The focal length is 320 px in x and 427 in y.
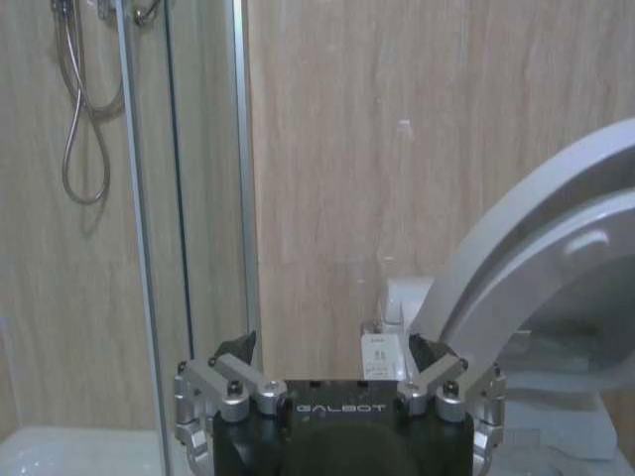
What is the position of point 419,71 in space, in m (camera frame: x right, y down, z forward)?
(0.285, -0.358, 0.899)

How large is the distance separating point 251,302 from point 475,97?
0.79 meters

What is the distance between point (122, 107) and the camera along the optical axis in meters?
0.99

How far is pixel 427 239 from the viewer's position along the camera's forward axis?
3.162ft

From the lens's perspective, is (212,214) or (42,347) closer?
(212,214)

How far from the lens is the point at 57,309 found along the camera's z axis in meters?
1.08

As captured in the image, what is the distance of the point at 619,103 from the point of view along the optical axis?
0.87 meters

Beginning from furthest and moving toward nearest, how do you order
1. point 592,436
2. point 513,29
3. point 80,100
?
1. point 80,100
2. point 513,29
3. point 592,436

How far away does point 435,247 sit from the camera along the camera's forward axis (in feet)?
3.17

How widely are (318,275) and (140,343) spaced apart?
62.2cm

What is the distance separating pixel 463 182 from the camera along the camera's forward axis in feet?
3.07

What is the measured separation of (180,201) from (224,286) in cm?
28.2

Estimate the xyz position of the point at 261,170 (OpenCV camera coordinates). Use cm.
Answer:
(-17.3, -16.1, 97.3)

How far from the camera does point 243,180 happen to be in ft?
3.04

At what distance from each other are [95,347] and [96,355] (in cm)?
2.1

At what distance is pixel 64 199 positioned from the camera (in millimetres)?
1050

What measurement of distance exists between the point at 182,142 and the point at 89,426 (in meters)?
0.99

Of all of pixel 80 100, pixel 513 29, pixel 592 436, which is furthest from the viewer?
pixel 80 100

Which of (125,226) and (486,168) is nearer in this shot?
(486,168)

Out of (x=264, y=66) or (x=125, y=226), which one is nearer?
(x=264, y=66)

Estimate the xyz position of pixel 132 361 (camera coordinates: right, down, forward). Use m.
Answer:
(-0.635, 0.310, 1.090)

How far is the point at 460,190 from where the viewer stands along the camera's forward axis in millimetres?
939

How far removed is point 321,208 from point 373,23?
1.367ft
